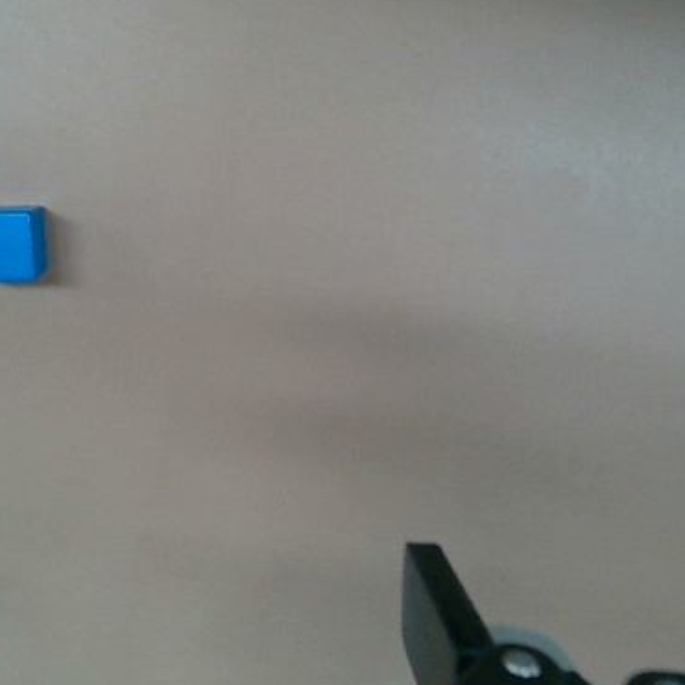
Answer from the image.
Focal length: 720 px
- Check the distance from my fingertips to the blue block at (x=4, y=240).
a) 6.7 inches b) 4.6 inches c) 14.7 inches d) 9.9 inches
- c
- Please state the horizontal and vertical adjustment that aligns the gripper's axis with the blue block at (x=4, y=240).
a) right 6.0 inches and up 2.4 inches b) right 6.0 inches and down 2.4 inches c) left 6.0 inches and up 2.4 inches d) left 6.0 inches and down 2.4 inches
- c
